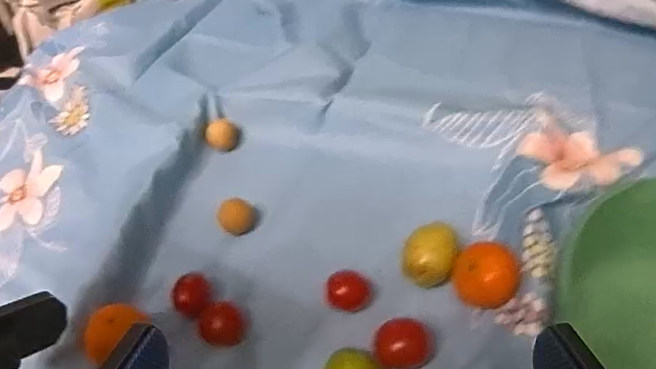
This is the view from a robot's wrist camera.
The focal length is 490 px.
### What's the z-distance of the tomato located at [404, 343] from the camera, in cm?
approx. 25.9 centimetres

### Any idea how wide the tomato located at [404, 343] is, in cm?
approx. 3.2 centimetres

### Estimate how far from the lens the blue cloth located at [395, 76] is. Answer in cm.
approx. 46.1 centimetres

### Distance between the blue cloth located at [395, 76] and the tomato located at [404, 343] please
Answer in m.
approx. 0.281 metres

